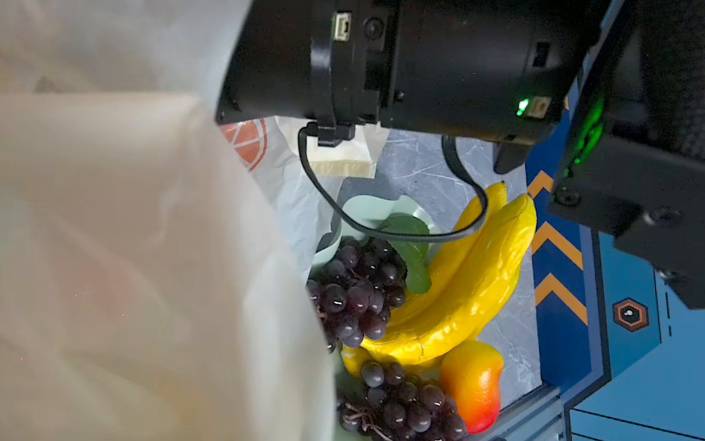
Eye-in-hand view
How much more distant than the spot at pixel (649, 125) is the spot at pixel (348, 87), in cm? Approximately 2.5 cm.
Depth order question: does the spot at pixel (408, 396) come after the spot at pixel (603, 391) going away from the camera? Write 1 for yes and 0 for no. 0
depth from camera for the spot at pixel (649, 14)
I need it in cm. 9.9 cm.
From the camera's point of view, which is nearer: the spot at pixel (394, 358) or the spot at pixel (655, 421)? Should be the spot at pixel (394, 358).
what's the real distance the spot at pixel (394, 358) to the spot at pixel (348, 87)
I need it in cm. Roughly 29.5 cm.
